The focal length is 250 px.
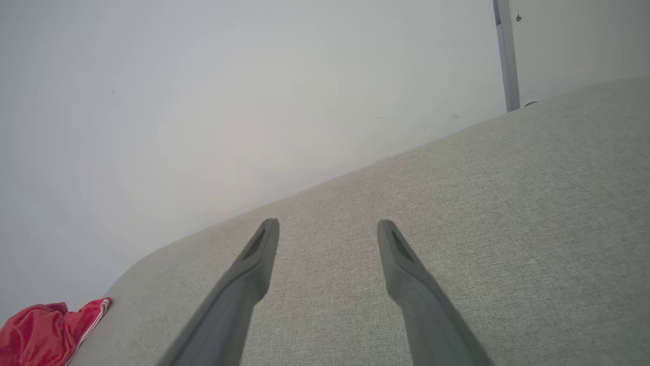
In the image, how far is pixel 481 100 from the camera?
0.513 meters

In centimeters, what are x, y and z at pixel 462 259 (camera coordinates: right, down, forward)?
(11.2, 6.3, 20.2)

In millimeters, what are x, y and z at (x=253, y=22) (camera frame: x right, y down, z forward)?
(-133, -298, 463)

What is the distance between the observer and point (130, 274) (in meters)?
0.537

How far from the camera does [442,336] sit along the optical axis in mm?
63

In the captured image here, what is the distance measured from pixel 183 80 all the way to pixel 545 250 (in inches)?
24.65

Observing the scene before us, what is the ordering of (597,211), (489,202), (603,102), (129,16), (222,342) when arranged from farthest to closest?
1. (129,16)
2. (603,102)
3. (489,202)
4. (597,211)
5. (222,342)

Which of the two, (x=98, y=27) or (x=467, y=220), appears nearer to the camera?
(x=467, y=220)

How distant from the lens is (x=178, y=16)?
0.461m

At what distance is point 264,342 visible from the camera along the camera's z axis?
227 mm

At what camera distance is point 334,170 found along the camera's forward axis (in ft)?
2.023

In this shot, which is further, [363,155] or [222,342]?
[363,155]

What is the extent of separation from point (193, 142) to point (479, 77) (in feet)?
2.091

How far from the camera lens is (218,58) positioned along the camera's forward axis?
1.626ft

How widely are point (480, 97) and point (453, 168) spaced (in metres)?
0.309

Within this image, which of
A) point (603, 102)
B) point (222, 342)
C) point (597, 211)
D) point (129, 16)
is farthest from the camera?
point (129, 16)

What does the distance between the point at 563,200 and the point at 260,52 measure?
0.508 metres

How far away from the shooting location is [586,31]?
0.463m

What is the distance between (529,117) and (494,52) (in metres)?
0.219

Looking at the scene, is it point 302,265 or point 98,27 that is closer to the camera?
point 302,265

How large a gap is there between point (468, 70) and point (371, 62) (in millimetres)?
193

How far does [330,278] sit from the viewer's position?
24.6 centimetres

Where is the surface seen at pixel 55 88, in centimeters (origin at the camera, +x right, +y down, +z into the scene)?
(-61.2, -21.1, 53.8)
